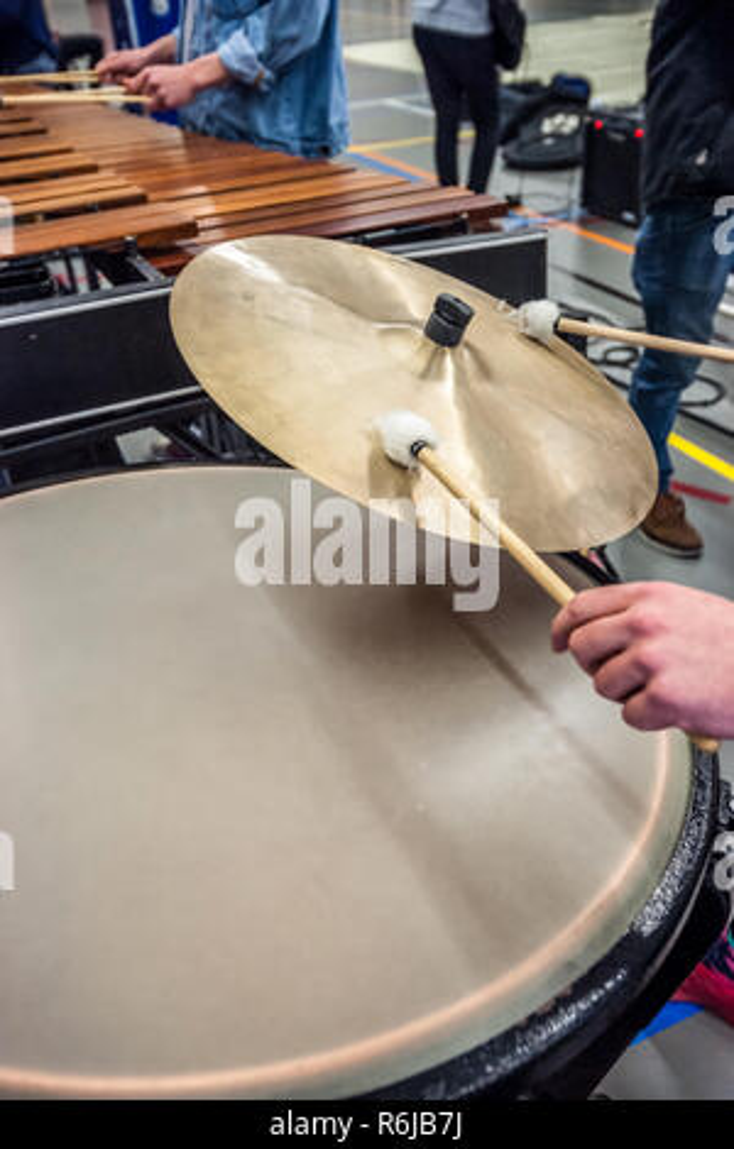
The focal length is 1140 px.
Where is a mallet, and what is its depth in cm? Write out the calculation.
Pixel: (424, 453)
Endpoints: (385, 416), (715, 751)
Apparent span = sqrt((715 - 385)**2 + (751 - 416)**2) = 470 px
True span ~ 34.0 cm
Distance from the camera = focal length * true span / apparent span = 1140 * 34.0 / 470 = 82.5 cm
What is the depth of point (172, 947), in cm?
70.5
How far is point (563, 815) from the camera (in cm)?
77.8
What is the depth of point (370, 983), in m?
0.690
